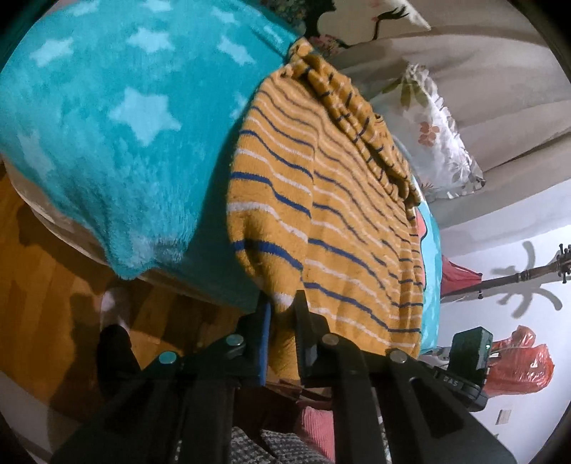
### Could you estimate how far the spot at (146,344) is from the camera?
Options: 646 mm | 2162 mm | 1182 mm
646 mm

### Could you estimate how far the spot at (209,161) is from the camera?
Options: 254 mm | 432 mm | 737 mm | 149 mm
149 mm

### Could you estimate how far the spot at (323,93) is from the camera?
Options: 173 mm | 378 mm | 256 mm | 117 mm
256 mm

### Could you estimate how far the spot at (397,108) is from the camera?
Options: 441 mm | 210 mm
441 mm

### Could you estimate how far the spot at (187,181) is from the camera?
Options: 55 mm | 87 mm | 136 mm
136 mm

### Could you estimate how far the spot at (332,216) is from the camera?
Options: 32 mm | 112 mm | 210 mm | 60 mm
210 mm

